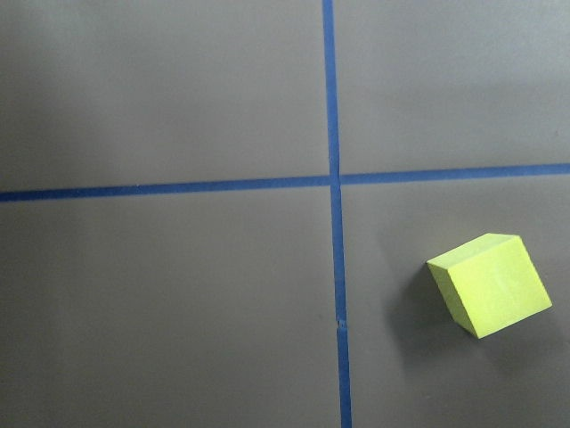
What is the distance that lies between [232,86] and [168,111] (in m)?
0.066

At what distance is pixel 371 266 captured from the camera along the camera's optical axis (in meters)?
0.387

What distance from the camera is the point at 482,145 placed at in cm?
38.3

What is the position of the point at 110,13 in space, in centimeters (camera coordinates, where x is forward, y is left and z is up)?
(40.2, 17.0, 19.7)

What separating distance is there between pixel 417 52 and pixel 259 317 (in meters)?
0.290

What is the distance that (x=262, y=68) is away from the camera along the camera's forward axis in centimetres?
39.4

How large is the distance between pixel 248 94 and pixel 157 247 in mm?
170

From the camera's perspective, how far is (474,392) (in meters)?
0.381

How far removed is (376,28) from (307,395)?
1.148 feet

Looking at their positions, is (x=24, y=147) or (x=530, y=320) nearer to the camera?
(x=530, y=320)

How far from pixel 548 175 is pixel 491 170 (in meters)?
0.052

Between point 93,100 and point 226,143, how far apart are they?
0.453 ft

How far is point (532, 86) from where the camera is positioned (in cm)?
38.1

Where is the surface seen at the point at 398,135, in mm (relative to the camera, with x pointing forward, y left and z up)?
(387, -106, 76)

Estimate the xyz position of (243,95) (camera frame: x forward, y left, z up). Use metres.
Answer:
(0.395, 0.040, 0.115)

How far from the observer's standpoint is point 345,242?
15.30 inches

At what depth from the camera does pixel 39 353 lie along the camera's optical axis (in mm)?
403

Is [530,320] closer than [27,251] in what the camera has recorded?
Yes

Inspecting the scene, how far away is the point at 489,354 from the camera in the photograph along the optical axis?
15.00 inches

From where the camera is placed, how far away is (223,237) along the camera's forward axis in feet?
1.295
